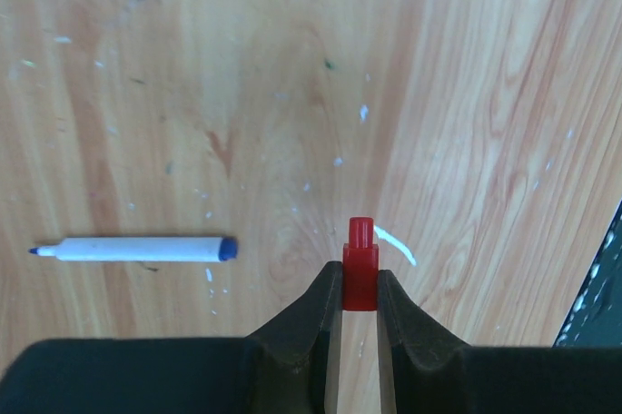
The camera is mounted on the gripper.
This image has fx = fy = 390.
Input: How far off is the white pen at (77, 249) from the red cap at (360, 250) (cm)? No need to be exact.
Output: 16 centimetres.
Input: How long is the red cap at (360, 250) at its longest point (cm)? No need to be exact.
Output: 3 centimetres.
Input: Measured side to side, is the red cap at (360, 250) larger than 2.3 centimetres? Reply YES or NO.
Output: NO.
Input: distance camera the white pen
Use cm. No need to be exact.
Output: 20 centimetres.
Input: What's the depth to the blue cap at (227, 253) (cm)? No need to be exact.
Output: 21 centimetres.
